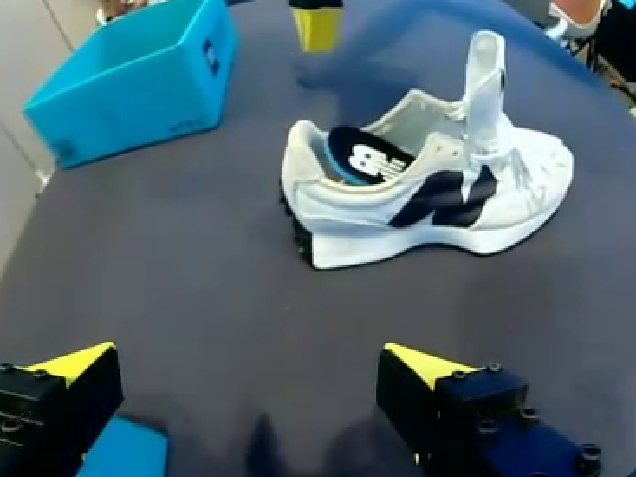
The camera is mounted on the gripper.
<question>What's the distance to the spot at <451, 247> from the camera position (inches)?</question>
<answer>12.7 inches</answer>
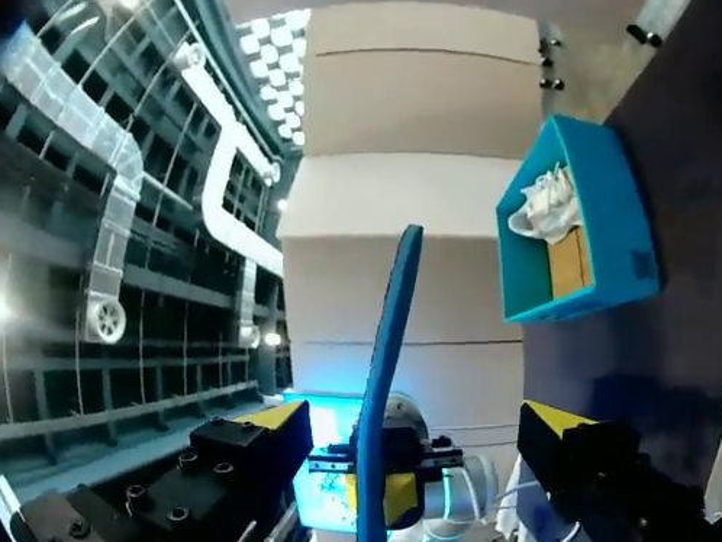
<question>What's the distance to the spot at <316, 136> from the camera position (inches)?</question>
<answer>81.8 inches</answer>
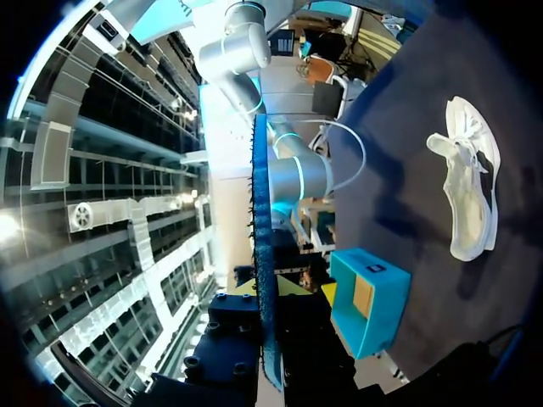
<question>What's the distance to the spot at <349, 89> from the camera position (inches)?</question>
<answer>46.2 inches</answer>
